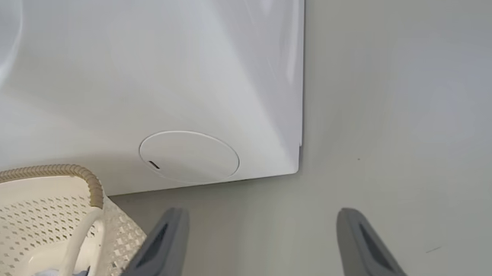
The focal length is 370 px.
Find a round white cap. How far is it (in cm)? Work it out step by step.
Pixel: (188, 155)
Edges: (139, 153), (239, 162)
Apparent size = √((239 - 139)² + (162 - 153)²) = 100 px
True size ≈ 10.4 cm
Depth = focal length × true size / apparent size = 370 × 10.4 / 100 = 38.5 cm
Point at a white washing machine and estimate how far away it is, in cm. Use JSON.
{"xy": [145, 36], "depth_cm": 25.4}
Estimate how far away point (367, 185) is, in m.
0.383
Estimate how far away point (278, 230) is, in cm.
39.3
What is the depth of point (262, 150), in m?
0.369
